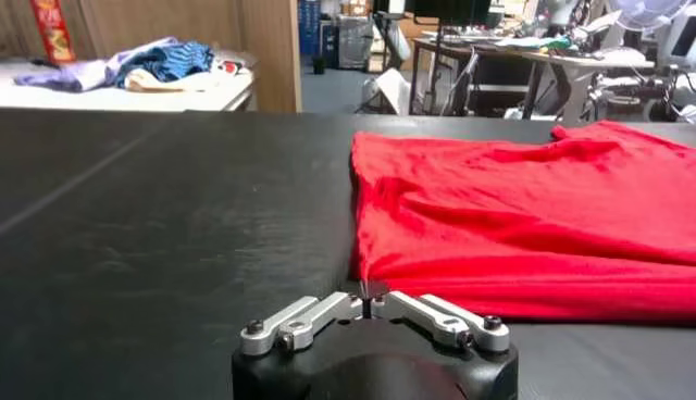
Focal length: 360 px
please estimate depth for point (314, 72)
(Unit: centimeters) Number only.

584.2

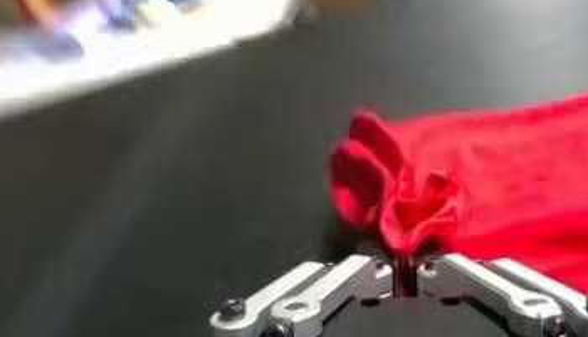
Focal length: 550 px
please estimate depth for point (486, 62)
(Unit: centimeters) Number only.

37.2

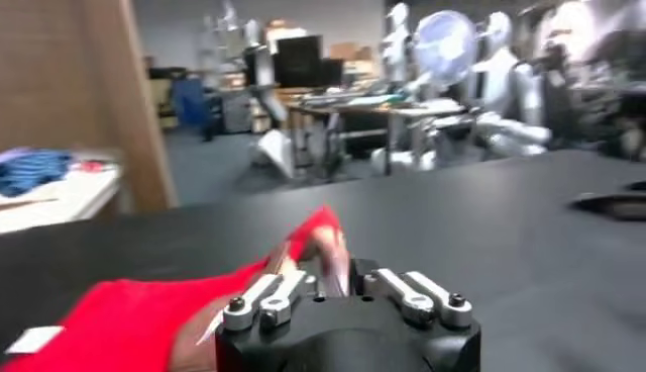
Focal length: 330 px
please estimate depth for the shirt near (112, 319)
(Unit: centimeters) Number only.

29.5

